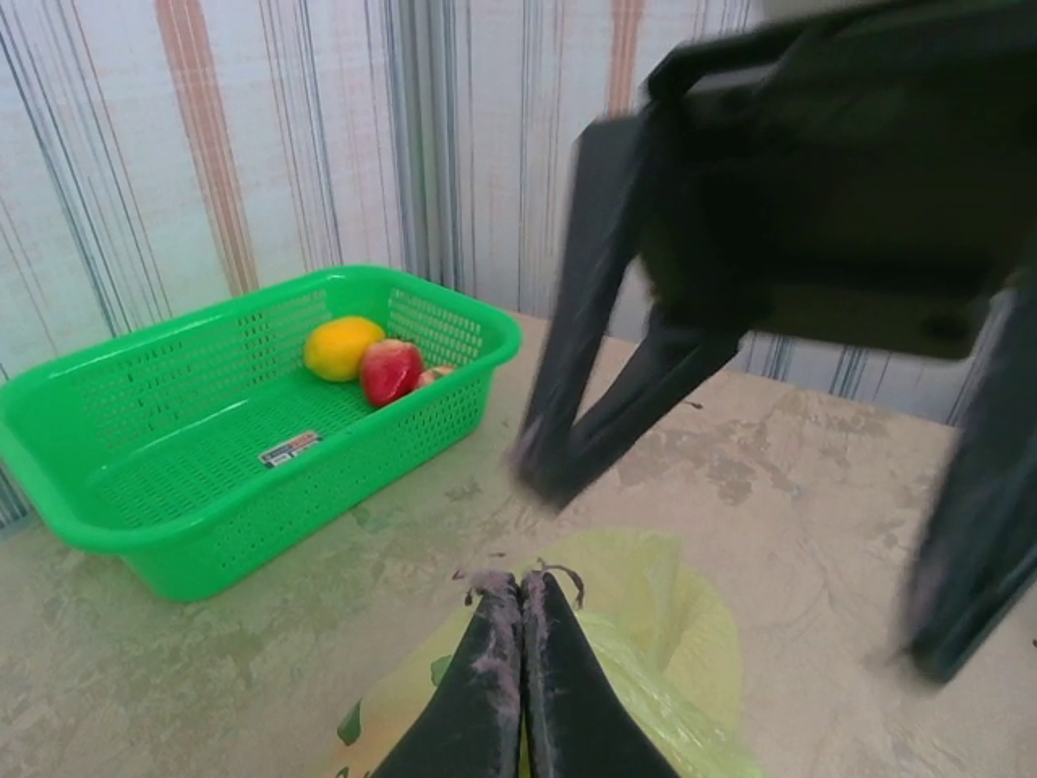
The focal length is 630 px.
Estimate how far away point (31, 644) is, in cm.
39.8
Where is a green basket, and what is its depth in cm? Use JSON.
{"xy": [182, 449], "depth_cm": 55.9}
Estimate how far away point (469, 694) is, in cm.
6.2
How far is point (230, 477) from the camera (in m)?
0.53
